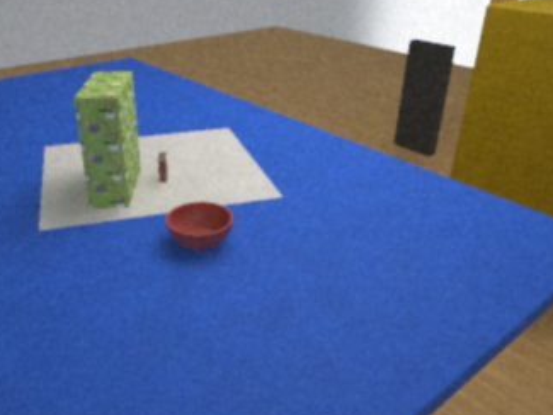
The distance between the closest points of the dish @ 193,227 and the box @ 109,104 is 11.6 centimetres.
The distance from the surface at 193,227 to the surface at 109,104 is 24.5 centimetres.
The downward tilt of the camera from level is 29 degrees.
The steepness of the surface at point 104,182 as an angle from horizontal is 90 degrees.
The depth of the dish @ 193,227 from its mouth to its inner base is 3.9 centimetres.
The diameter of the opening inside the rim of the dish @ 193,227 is 10.0 centimetres.
